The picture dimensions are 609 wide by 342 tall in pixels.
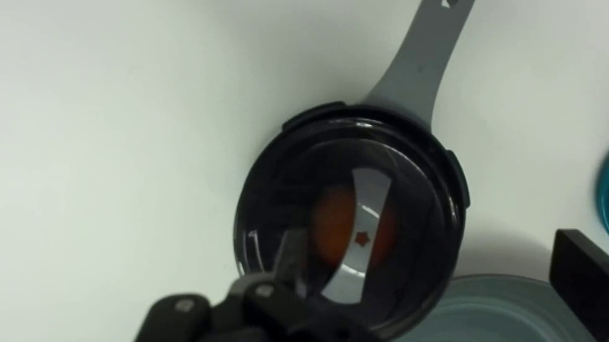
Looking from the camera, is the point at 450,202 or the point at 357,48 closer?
the point at 450,202

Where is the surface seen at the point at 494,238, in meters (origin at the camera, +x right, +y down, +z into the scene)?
(0.138, 0.049, 0.321)

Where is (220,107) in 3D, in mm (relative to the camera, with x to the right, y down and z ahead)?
(-52, -39, 289)

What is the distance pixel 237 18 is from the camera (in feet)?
0.92

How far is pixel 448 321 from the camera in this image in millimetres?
318

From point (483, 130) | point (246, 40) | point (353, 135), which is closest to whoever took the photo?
point (353, 135)

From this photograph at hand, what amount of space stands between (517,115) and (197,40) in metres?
0.22

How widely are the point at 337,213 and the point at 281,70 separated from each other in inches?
4.23

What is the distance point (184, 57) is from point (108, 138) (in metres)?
0.07

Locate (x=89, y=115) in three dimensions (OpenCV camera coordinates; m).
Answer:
(-0.127, -0.033, 0.283)

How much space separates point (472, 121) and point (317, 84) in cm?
10.9

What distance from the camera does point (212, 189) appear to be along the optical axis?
0.30 metres

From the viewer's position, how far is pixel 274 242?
22.5cm

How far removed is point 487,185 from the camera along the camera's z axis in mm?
314

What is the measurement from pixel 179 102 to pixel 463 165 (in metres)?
0.19

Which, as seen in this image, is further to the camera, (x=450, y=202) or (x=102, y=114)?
(x=102, y=114)

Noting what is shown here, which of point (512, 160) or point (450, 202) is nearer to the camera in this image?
point (450, 202)

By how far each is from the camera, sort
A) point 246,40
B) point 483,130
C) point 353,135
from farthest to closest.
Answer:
point 483,130 > point 246,40 > point 353,135

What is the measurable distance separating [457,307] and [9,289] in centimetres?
29.1

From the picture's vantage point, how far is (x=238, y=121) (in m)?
0.29

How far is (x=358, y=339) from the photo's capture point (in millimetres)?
89

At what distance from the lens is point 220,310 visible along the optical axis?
0.12 metres

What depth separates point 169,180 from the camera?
294mm
